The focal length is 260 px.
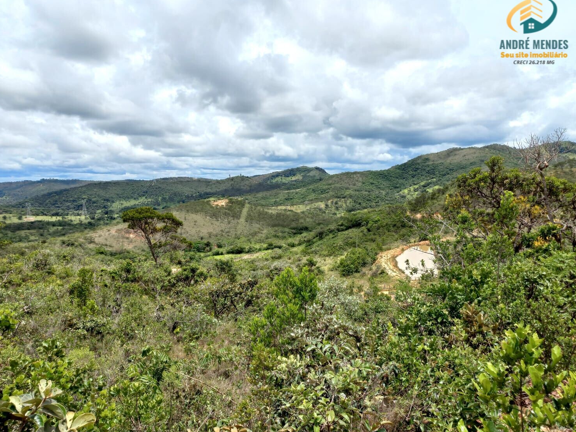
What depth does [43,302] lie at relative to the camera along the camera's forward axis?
1069 cm

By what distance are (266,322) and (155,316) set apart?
25.1 feet

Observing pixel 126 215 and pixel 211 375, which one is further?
pixel 126 215

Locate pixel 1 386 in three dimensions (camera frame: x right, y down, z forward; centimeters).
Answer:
(-373, 223, 353)

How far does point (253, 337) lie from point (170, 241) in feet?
76.7

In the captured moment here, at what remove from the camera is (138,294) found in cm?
1455

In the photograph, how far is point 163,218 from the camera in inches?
983

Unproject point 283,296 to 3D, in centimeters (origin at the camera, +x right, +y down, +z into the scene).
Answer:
(-9, 179, 581)

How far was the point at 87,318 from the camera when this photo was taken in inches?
387

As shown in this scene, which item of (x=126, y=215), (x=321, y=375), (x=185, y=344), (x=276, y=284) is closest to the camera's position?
(x=321, y=375)

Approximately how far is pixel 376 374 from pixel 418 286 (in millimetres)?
13138

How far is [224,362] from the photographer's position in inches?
294

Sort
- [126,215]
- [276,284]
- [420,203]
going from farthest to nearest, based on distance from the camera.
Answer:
[420,203] → [126,215] → [276,284]

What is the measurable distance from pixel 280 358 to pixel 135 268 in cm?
1640

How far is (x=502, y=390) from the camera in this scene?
2320 millimetres

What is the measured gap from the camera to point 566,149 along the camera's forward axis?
31.5 feet

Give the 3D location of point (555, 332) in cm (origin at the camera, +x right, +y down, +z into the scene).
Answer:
(405, 177, 382)

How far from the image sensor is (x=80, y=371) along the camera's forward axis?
3.53 m

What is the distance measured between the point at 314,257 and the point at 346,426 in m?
36.8

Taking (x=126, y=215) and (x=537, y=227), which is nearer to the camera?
(x=537, y=227)

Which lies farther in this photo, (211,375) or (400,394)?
(211,375)

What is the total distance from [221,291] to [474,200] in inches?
565

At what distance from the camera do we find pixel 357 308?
413 inches
